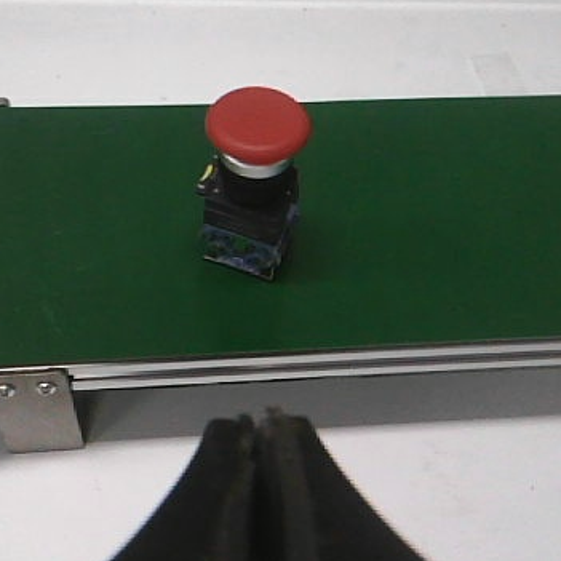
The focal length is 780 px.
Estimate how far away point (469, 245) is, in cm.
35.4
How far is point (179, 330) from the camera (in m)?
0.319
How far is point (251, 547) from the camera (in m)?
0.096
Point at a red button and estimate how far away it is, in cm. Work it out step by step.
Position in the image: (258, 125)
Opposite edges: (215, 104), (301, 147)
Span in pixels = sqrt((301 - 215)**2 + (147 - 104)**2) = 96 px
True span ~ 3.6 cm
Depth = focal length * true span / span in pixels = 780 * 3.6 / 96 = 29.2 cm
